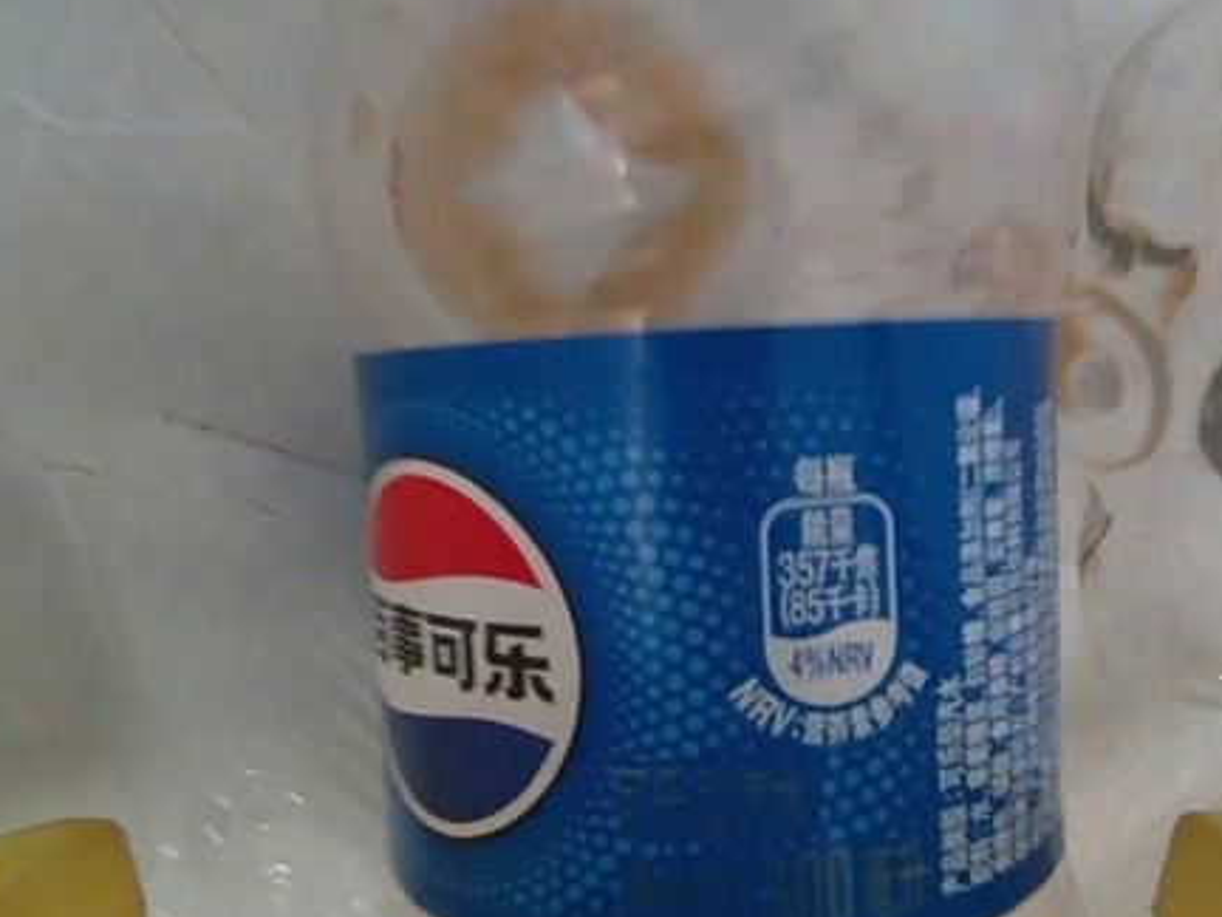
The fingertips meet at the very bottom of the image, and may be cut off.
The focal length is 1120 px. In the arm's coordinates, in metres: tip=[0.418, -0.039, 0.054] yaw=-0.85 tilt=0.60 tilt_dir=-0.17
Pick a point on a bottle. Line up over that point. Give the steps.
Bottle: pixel (762, 822)
Going straight down, the gripper lands at: (646, 877)
Offset right in the picture: about -0.004 m
Offset up in the picture: about 0.015 m
Picture right, in the arm's axes = (cos(yaw), sin(yaw)) = (cos(-0.85), sin(-0.85)) = (0.660, -0.751)
Picture up, in the arm's axes = (-sin(yaw), cos(yaw)) = (0.751, 0.660)
Move = offset right * picture right + offset up * picture up = -0.004 * (0.660, -0.751) + 0.015 * (0.751, 0.660) = (0.009, 0.013) m
Goal = tip + move = (0.418, -0.039) + (0.009, 0.013) = (0.427, -0.026) m
Length of the move = sqrt(0.009^2 + 0.013^2) = 0.016 m
Lined up already (within 0.02 m)? 0.016 < 0.02, so yes
